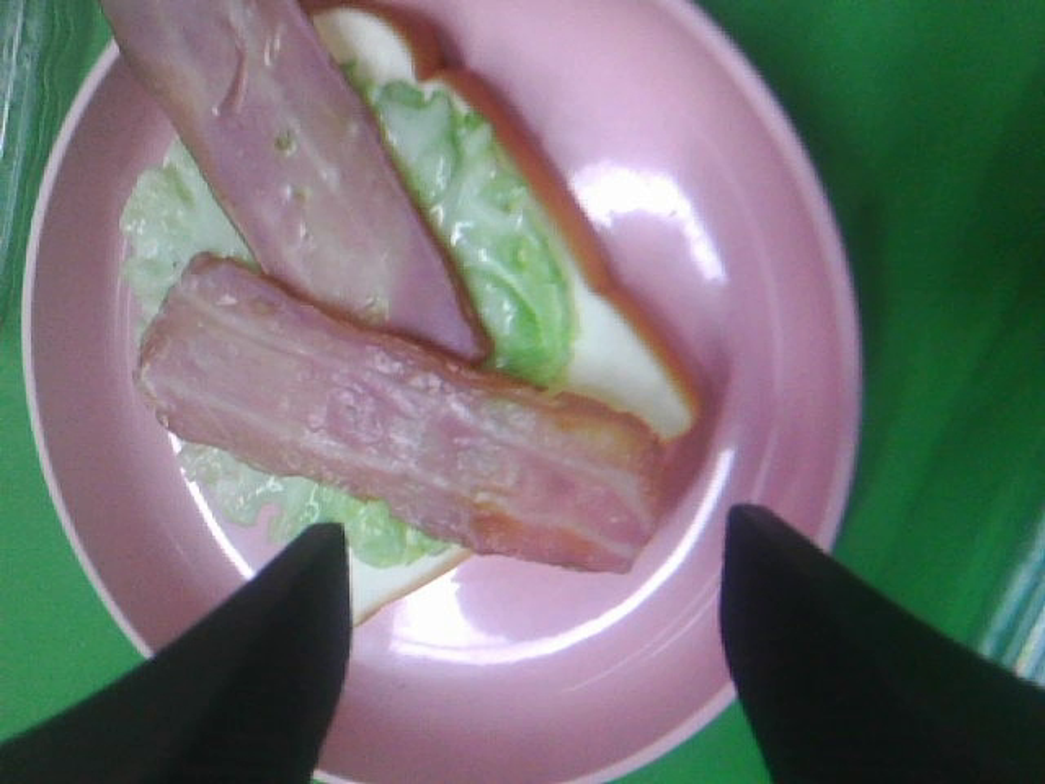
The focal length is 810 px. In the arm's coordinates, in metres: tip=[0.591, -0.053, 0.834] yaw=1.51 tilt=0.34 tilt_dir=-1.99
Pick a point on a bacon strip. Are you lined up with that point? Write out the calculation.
Bacon strip: pixel (495, 464)
Going straight down, the gripper lands at: (608, 434)
Offset right in the picture ≈ -0.026 m
Offset up in the picture ≈ -0.011 m
Picture right, in the arm's axes = (cos(yaw), sin(yaw)) = (cos(1.51), sin(1.51)) = (0.061, 0.998)
Picture up, in the arm's axes = (-sin(yaw), cos(yaw)) = (-0.998, 0.061)
Move = offset right * picture right + offset up * picture up = -0.026 * (0.061, 0.998) + (-0.011) * (-0.998, 0.061) = (0.009, -0.027) m
Target = tip + move = (0.591, -0.053) + (0.009, -0.027) = (0.600, -0.080) m
Distance to move = sqrt(0.009^2 + (-0.027)^2) = 0.028 m
Lined up (within 0.02 m)? 0.028 >= 0.02, so no
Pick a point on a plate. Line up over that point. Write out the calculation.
Plate: pixel (513, 670)
Going straight down, the gripper lands at: (608, 434)
Offset right in the picture ≈ -0.025 m
Offset up in the picture ≈ -0.072 m
Picture right, in the arm's axes = (cos(yaw), sin(yaw)) = (cos(1.51), sin(1.51)) = (0.061, 0.998)
Picture up, in the arm's axes = (-sin(yaw), cos(yaw)) = (-0.998, 0.061)
Move = offset right * picture right + offset up * picture up = -0.025 * (0.061, 0.998) + (-0.072) * (-0.998, 0.061) = (0.070, -0.029) m
Target = tip + move = (0.591, -0.053) + (0.070, -0.029) = (0.661, -0.082) m
Distance to move = sqrt(0.070^2 + (-0.029)^2) = 0.076 m
Lined up before the move (within 0.02 m)? 0.076 >= 0.02, so no
